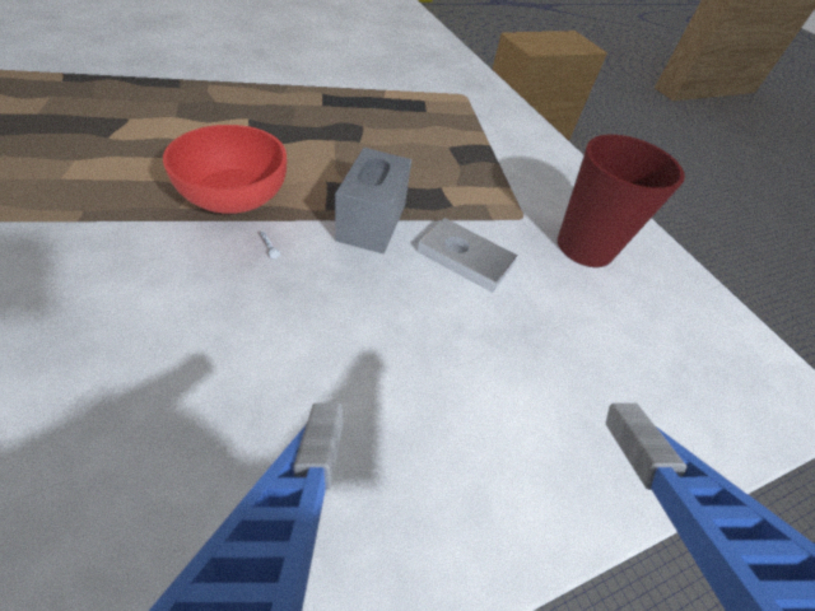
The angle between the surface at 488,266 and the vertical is 90°.
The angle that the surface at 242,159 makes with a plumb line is 40°.
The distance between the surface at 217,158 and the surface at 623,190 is 30.2 cm.
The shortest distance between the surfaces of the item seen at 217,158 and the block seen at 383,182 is 4.7 cm.
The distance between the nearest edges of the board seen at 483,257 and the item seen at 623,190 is 4.6 cm.
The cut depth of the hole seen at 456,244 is 0.7 cm.
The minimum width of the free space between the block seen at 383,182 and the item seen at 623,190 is 12.2 cm.
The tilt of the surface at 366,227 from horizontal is 90°.
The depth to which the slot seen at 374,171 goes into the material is 0.7 cm.
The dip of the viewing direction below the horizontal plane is 50°.
